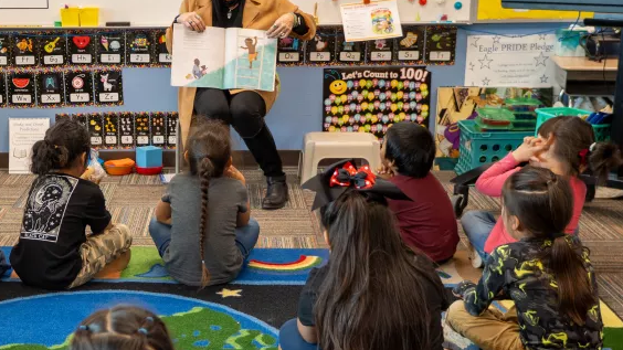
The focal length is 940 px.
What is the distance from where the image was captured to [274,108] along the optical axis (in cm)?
535

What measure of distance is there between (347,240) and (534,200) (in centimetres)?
59

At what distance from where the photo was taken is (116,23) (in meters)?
5.08

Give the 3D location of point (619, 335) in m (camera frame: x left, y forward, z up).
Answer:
(-1.01, 3.17, -0.53)

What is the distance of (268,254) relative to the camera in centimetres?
386

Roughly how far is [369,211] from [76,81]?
3.35 meters

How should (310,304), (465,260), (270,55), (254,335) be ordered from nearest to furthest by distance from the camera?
1. (310,304)
2. (254,335)
3. (465,260)
4. (270,55)

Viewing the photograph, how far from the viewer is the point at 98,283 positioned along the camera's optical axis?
136 inches

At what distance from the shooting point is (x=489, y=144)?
5032 millimetres

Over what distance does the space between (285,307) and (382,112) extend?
2.36 m

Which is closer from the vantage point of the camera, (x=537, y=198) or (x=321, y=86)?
(x=537, y=198)

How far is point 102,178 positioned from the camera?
5.07 metres

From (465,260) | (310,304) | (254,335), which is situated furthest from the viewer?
(465,260)

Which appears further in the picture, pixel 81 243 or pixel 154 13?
pixel 154 13

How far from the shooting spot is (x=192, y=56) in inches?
184

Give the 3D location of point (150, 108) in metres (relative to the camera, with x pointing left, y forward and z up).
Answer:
(0.91, 5.31, 0.38)

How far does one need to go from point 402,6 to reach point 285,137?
3.18 feet

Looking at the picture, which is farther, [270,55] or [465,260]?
[270,55]

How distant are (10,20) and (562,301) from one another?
3.60m

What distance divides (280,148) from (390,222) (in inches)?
124

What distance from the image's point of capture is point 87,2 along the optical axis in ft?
16.6

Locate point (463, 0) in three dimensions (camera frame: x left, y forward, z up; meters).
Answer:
(-0.82, 5.24, 0.94)

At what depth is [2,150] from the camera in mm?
5298
